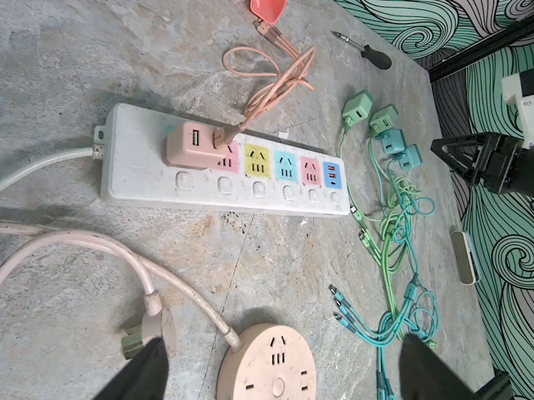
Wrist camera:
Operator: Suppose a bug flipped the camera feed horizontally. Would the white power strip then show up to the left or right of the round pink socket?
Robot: right
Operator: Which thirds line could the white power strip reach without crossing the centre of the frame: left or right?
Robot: left
